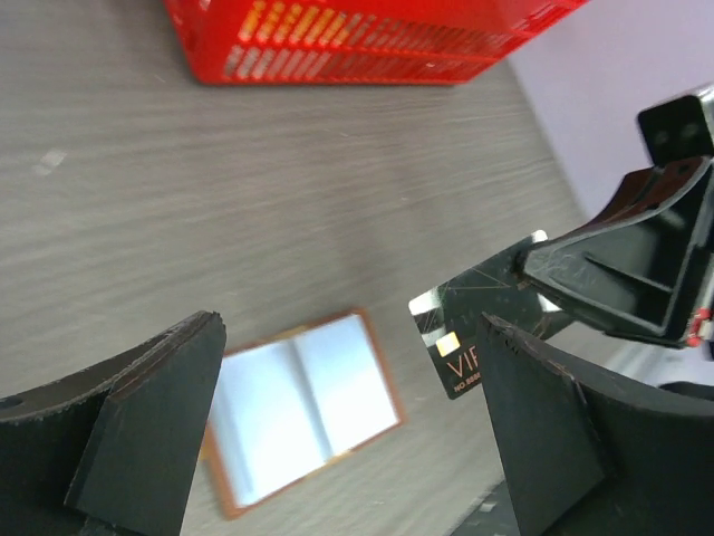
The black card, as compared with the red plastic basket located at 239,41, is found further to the right in the image.
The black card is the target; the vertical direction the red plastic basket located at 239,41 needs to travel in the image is down.
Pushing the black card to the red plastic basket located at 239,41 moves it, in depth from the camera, farther
